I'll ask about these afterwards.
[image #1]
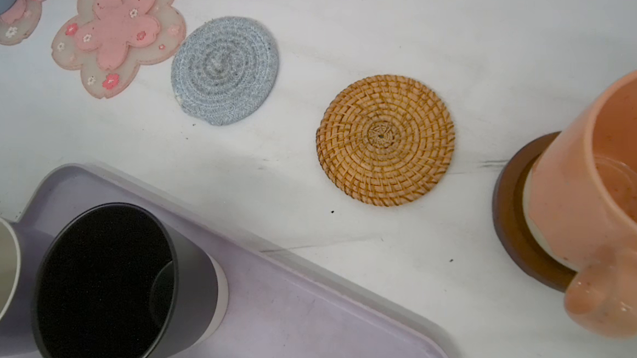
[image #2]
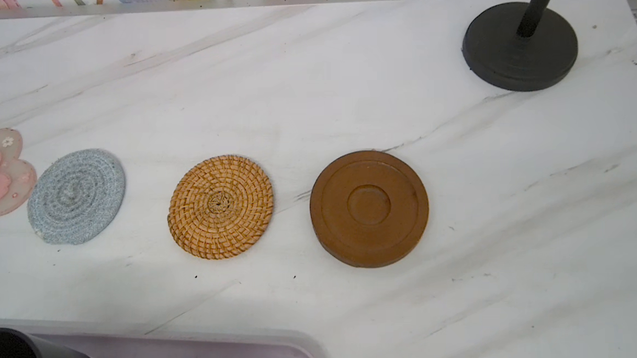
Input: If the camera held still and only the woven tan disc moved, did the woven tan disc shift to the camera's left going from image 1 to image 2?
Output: yes
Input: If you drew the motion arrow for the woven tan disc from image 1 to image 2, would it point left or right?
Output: left
